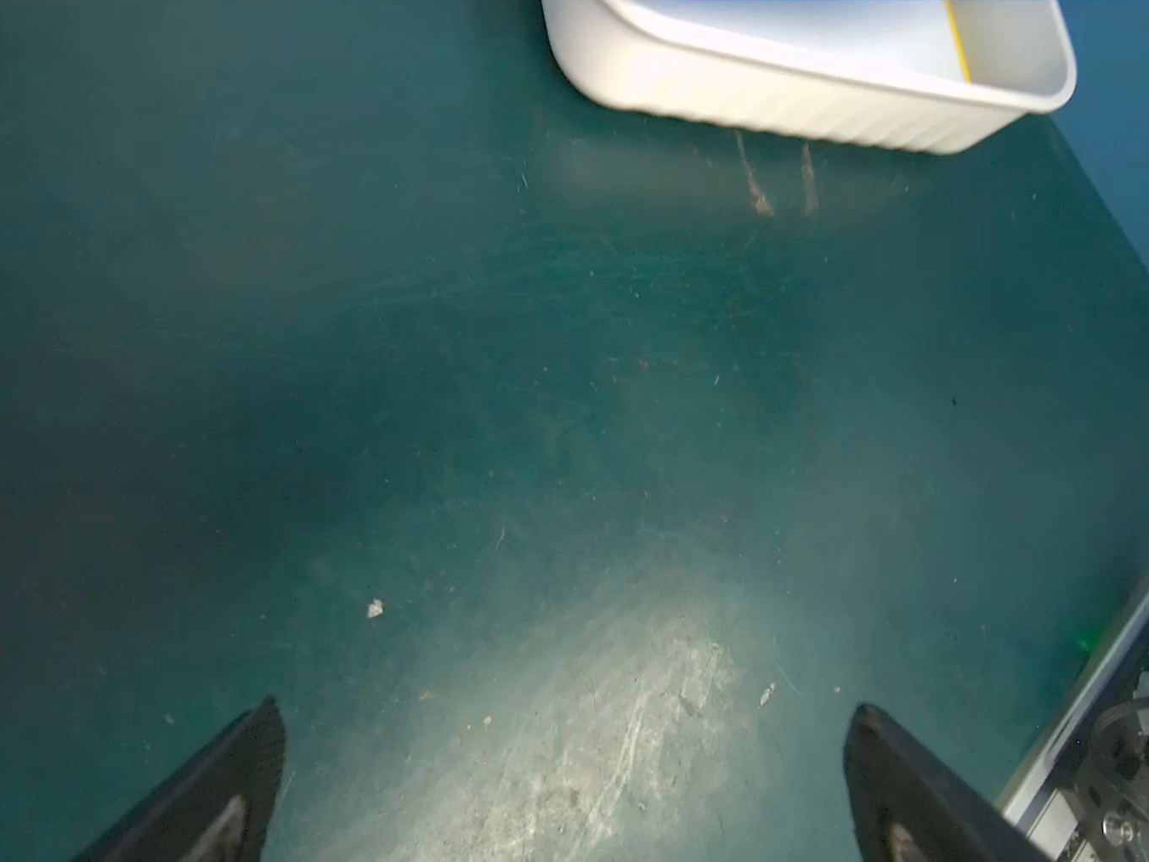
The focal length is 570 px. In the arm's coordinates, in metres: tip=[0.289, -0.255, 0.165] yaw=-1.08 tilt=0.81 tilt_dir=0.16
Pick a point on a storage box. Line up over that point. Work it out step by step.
Storage box: pixel (767, 91)
Where the gripper would land: (441, 626)
Gap right in the picture ≈ 0.156 m
Gap up in the picture ≈ 0.253 m
Picture right, in the arm's axes = (cos(yaw), sin(yaw)) = (cos(-1.08), sin(-1.08)) = (0.471, -0.882)
Picture up, in the arm's axes = (-sin(yaw), cos(yaw)) = (0.882, 0.471)
Move = gap right × picture right + gap up × picture up = 0.156 × (0.471, -0.882) + 0.253 × (0.882, 0.471) = (0.297, -0.018) m
Target = tip + move = (0.289, -0.255) + (0.297, -0.018) = (0.586, -0.273) m
Length of the move = √(0.297² + (-0.018)²) = 0.298 m
Lined up before moving (within 0.02 m)? 0.298 ≥ 0.02, so no
